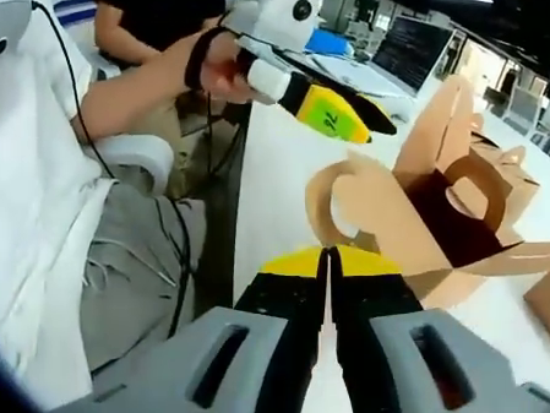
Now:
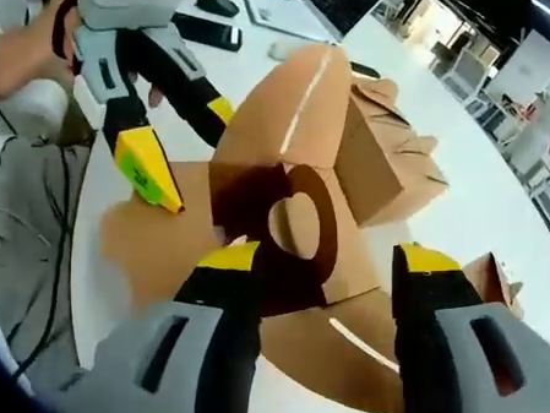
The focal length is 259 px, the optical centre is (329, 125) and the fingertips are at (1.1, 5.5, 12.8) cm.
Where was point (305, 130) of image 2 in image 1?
[451, 141]
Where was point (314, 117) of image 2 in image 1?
[456, 129]
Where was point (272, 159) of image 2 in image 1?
[431, 167]
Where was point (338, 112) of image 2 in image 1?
[470, 124]
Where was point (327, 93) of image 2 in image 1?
[463, 111]
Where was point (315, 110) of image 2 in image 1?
[457, 124]
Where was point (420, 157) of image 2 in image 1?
[515, 167]
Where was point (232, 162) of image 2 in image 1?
[409, 171]
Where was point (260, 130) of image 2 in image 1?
[426, 141]
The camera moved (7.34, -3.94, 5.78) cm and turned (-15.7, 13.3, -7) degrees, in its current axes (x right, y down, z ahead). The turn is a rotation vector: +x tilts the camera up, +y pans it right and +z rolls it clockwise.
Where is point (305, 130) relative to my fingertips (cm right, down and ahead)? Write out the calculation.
Same point in image 1: (451, 141)
Lens distortion: too large to triangulate
Depth by eye ~ 16.4 cm
Right of the camera = (x - centre x) * depth / focal length = (305 - 329) * 16.4 / 259 = -1.5 cm
Down from the camera = (y - centre y) * depth / focal length = (130 - 125) * 16.4 / 259 = 0.3 cm
From the fingertips = (right, down, depth) - fingertips = (-1.5, 0.3, 16.4) - (1.1, 5.5, 12.8) = (-2.6, -5.2, 3.6) cm
If I closed now, would that point be between the fingertips? no
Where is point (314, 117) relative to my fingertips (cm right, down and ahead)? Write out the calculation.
Same point in image 1: (456, 129)
Lens distortion: too large to triangulate
Depth by eye ~ 16.2 cm
Right of the camera = (x - centre x) * depth / focal length = (314 - 329) * 16.2 / 259 = -0.9 cm
Down from the camera = (y - centre y) * depth / focal length = (117 - 125) * 16.2 / 259 = -0.5 cm
From the fingertips = (right, down, depth) - fingertips = (-0.9, -0.5, 16.2) - (1.1, 5.5, 12.8) = (-2.0, -6.0, 3.4) cm
If I closed now, would that point be between the fingertips? no
